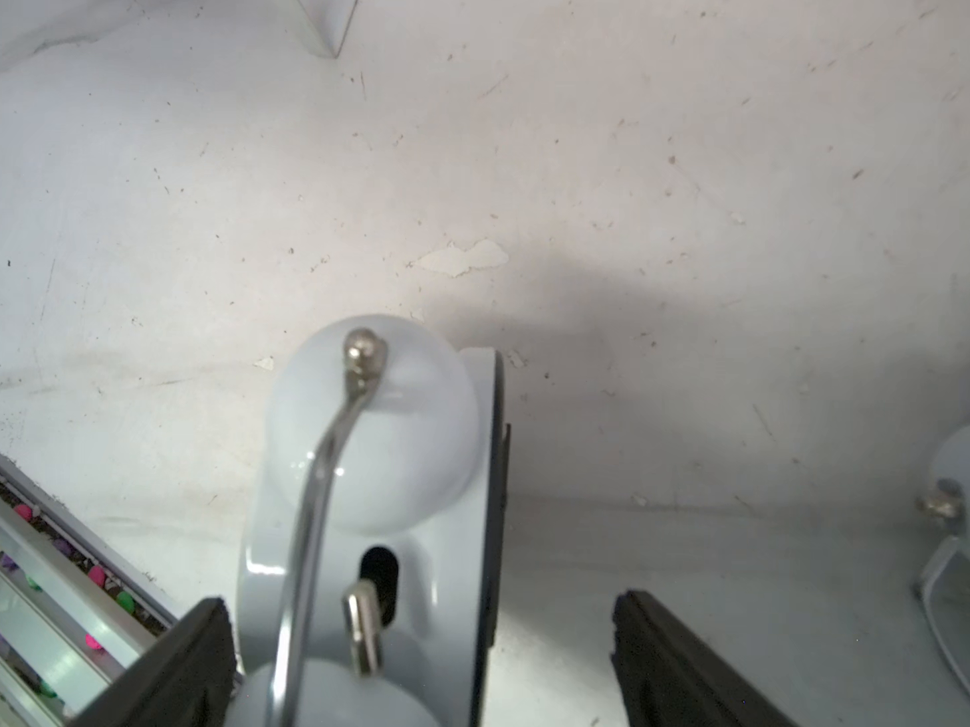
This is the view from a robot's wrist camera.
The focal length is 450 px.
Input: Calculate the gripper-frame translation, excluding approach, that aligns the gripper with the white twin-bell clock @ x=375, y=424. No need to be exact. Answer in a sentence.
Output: The sideways and vertical offset from the gripper's axis to the white twin-bell clock @ x=375, y=424 is 0.01 m to the left and 0.05 m up.
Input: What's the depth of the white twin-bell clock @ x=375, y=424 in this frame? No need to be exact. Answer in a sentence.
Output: The distance between the lens and the white twin-bell clock @ x=375, y=424 is 0.07 m.
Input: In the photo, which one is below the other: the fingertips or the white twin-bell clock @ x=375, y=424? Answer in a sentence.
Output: The fingertips appear below the white twin-bell clock @ x=375, y=424 in the photo.
